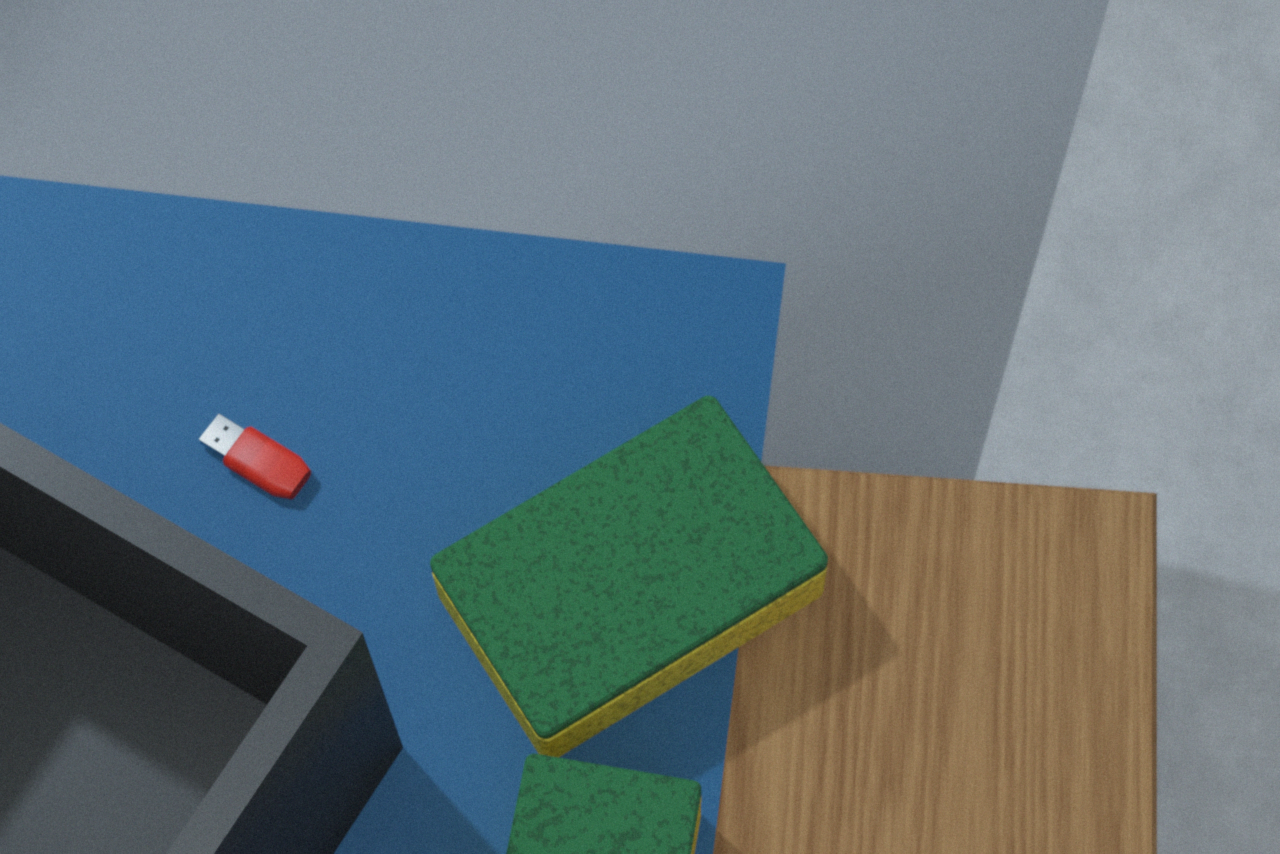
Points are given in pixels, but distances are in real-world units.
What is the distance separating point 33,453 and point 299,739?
122 mm

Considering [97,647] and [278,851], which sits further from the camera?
[97,647]

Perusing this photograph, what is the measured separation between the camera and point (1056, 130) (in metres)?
1.309

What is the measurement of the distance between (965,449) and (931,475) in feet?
0.172

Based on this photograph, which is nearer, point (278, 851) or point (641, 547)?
point (278, 851)

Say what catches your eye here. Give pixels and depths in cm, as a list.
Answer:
- plug [257, 458]: 89.0 cm

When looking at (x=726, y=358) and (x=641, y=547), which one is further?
(x=726, y=358)

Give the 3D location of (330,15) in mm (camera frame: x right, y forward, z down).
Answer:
(-154, 1264, -205)

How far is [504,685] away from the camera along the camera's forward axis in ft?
2.747

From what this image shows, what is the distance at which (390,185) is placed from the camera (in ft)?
4.667

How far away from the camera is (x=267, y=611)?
748mm

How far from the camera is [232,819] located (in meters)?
0.724

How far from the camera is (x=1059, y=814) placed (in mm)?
844

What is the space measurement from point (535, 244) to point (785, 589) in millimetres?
173

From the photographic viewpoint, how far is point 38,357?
0.915 metres

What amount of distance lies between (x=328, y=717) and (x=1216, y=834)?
1.137 metres

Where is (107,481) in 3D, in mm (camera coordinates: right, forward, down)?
(-188, 896, 19)

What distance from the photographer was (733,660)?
86.6cm
